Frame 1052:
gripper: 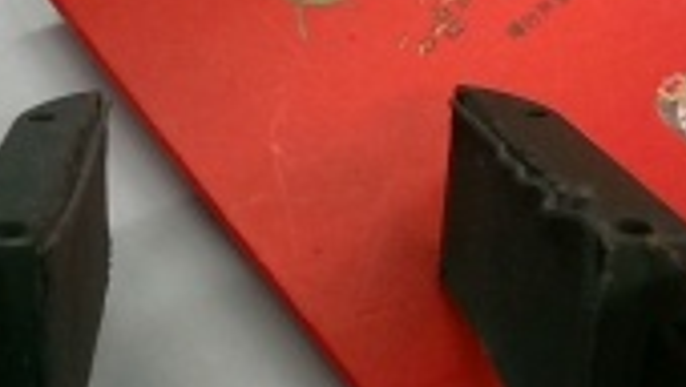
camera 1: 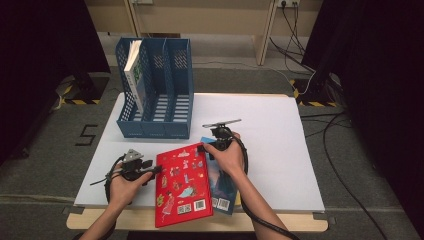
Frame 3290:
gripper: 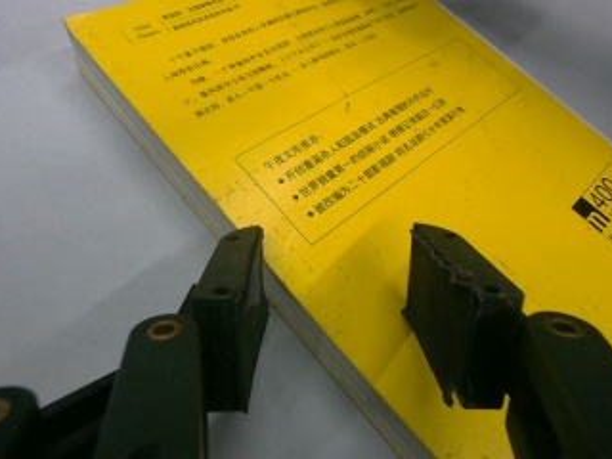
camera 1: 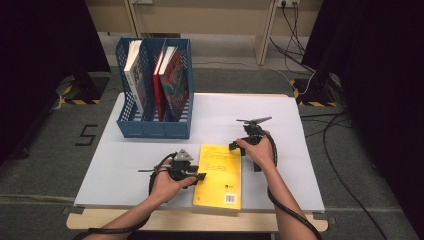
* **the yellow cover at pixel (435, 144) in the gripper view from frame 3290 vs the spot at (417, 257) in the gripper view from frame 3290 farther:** The yellow cover at pixel (435, 144) in the gripper view from frame 3290
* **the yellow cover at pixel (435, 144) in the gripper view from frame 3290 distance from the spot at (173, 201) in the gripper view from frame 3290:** 87 mm
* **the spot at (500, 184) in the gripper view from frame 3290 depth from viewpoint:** 138 mm
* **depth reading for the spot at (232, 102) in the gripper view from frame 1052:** 119 mm
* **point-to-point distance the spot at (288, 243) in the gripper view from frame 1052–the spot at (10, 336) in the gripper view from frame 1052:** 53 mm
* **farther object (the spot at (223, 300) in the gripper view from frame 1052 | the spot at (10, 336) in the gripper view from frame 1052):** The spot at (223, 300) in the gripper view from frame 1052
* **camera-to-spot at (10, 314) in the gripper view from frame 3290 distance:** 102 mm
